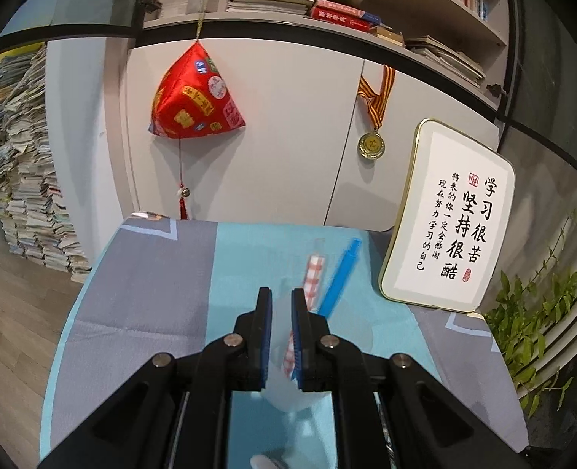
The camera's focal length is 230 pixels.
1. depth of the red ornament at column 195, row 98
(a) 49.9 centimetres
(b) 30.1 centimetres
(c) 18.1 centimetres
(b)
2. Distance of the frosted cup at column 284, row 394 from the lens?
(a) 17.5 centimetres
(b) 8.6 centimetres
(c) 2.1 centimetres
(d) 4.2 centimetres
(a)
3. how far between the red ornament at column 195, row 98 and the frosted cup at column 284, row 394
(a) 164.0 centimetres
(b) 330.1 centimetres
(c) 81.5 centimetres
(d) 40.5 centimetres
(d)
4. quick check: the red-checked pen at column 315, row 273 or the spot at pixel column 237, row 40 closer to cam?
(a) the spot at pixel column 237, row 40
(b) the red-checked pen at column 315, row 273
(b)
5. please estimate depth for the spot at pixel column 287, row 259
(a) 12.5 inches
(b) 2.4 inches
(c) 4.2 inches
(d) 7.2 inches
(a)
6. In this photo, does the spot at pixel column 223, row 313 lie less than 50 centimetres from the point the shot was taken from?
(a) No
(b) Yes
(b)
